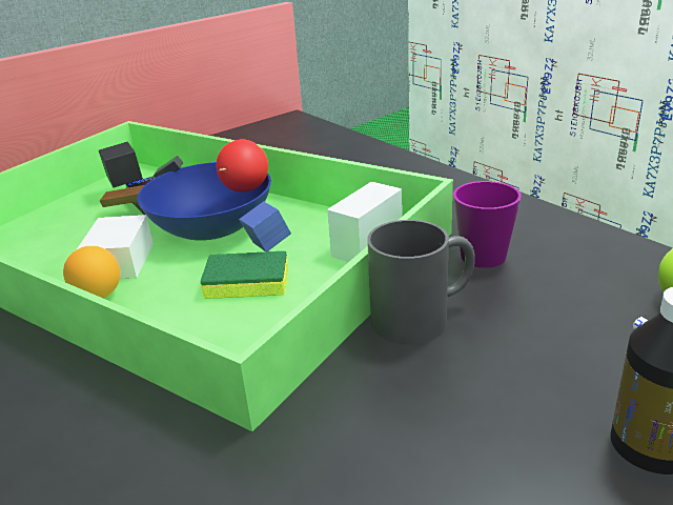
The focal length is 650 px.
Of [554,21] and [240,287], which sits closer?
[240,287]

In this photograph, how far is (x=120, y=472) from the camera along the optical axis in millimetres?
524

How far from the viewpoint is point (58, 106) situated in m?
1.051

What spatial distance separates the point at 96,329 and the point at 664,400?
1.638ft

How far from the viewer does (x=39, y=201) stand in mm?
986

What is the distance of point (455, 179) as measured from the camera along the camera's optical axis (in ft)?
3.228

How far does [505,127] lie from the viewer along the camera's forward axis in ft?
4.399

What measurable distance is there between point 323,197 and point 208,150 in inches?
8.60

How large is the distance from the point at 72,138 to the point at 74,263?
1.486 feet

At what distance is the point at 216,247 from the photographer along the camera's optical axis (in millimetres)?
840

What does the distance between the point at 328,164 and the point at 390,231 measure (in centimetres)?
25.4

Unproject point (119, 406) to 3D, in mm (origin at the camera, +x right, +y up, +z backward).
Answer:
(-201, -143, -592)

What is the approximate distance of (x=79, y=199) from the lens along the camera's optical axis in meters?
1.006

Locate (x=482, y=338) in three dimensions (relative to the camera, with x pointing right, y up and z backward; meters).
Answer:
(0.144, -0.085, -0.650)

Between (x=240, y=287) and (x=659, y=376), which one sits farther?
(x=240, y=287)

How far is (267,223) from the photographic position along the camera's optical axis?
0.758 metres

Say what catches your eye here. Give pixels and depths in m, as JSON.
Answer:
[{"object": "mug", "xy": [412, 280], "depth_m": 0.610}, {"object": "sponge", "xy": [245, 275], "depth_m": 0.728}, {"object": "bottle", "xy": [668, 384], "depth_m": 0.457}, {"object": "box", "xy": [123, 241], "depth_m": 0.775}]

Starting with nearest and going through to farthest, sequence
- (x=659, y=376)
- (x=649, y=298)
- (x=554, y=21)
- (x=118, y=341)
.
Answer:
(x=659, y=376) → (x=118, y=341) → (x=649, y=298) → (x=554, y=21)
